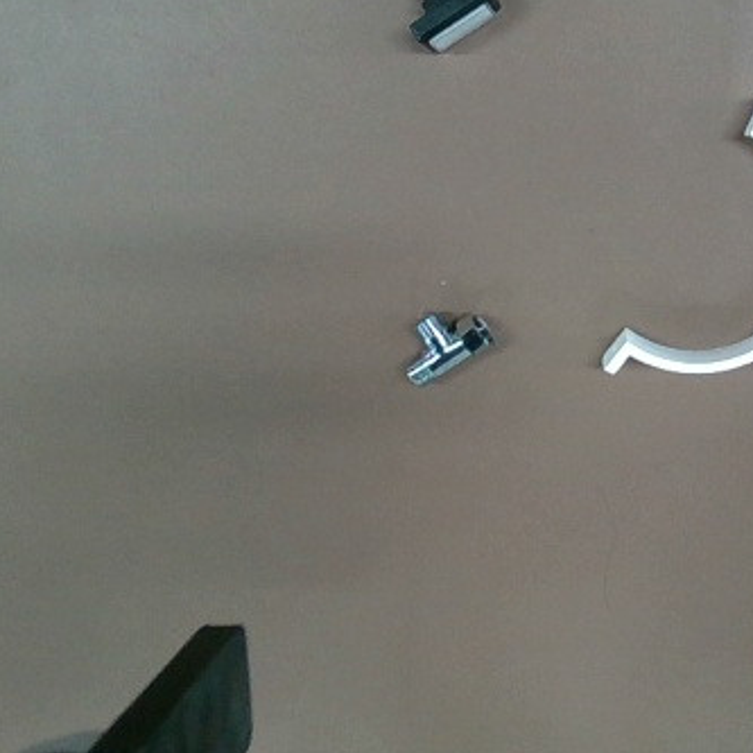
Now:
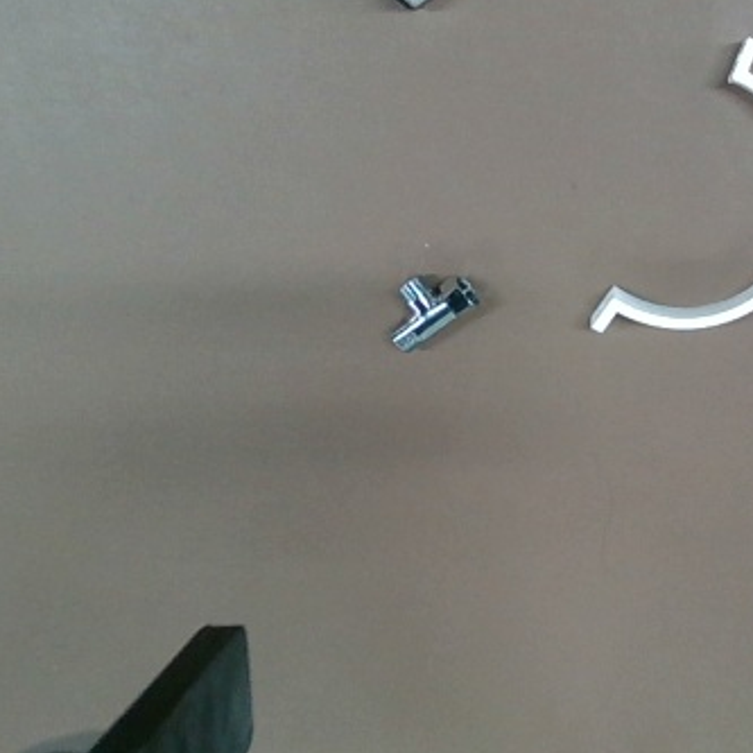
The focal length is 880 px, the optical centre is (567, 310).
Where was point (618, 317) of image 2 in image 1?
[630, 360]
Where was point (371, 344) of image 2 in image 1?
[385, 377]
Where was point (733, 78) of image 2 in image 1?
[750, 132]
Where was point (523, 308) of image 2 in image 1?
[536, 347]
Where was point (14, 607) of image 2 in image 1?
[18, 623]
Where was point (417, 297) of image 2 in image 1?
[433, 334]
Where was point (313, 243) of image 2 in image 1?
[330, 277]
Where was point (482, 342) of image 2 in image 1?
[496, 377]
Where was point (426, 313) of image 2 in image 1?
[441, 350]
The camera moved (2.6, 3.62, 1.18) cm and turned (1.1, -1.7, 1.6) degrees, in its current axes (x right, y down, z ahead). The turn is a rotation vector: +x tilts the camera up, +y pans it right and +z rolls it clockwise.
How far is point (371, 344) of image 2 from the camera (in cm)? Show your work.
Match in image 1: (385, 377)
Lens distortion: small
With the camera's turn undone = (385, 377) rotated by (-1.1, 1.7, -1.6) degrees = (414, 398)
Shift in y = 398 - 344 = 54 px
Pixels from centre = 398 - 310 = 88 px
Depth = (focal length * move down - pixels from centre * move ahead) / shift = (880 * 3.62 - 88 * 1.18) / 54 = (3185.6 - 103.84) / 54 = 3081.76 / 54 = 57.1 cm
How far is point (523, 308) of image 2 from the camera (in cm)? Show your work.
Match in image 1: (536, 347)
Lens distortion: small
With the camera's turn undone = (536, 347) rotated by (-1.1, 1.7, -1.6) degrees = (563, 364)
Shift in y = 364 - 308 = 56 px
Pixels from centre = 364 - 310 = 54 px
Depth = (focal length * move down - pixels from centre * move ahead) / shift = (880 * 3.62 - 54 * 1.18) / 56 = (3185.6 - 63.72) / 56 = 3121.88 / 56 = 55.7 cm
